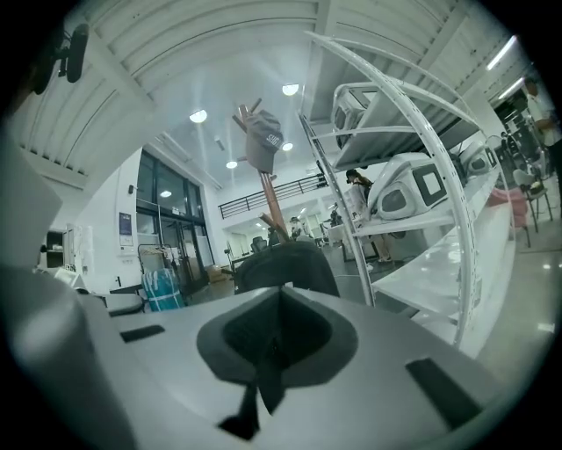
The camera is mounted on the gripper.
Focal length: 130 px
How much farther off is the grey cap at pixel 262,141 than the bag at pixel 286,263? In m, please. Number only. 0.07
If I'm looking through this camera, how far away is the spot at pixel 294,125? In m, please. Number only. 4.07
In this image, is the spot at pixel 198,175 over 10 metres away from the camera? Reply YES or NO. NO.
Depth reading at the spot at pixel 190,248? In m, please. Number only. 4.09
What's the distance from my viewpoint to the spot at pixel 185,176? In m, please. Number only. 4.59
